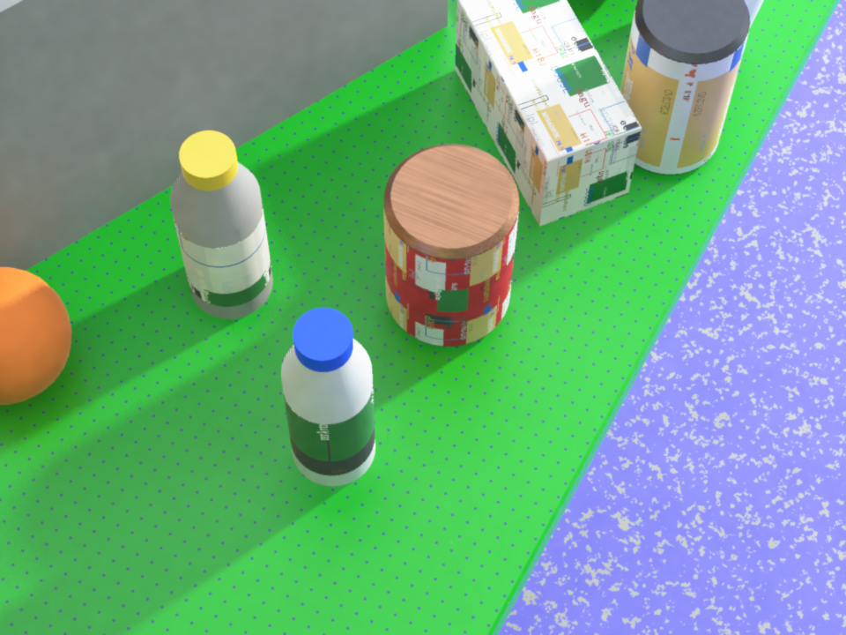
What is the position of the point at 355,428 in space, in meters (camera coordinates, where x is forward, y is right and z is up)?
(0.915, -0.036, -0.059)

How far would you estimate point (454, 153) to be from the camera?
94.7cm

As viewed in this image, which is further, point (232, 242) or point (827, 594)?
point (827, 594)

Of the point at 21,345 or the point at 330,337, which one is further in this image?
the point at 21,345

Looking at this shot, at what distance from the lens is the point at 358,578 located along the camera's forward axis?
0.945m

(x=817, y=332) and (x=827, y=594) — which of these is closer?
(x=827, y=594)

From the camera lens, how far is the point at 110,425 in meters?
0.988

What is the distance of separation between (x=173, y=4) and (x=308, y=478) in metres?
0.273

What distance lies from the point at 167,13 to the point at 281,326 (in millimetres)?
198

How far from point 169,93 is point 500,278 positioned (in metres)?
0.220

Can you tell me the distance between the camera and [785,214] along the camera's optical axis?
2014 millimetres

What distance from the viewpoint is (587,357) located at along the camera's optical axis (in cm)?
101.1

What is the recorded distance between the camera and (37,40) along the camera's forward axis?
0.887m

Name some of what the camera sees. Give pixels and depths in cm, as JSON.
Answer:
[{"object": "bottle", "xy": [220, 227], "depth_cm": 93.6}]

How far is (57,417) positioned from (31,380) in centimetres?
4.4

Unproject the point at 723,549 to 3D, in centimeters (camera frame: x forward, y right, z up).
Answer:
(181.5, 31.8, -24.4)

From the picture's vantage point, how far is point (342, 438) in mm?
917

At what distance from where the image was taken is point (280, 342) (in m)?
1.015
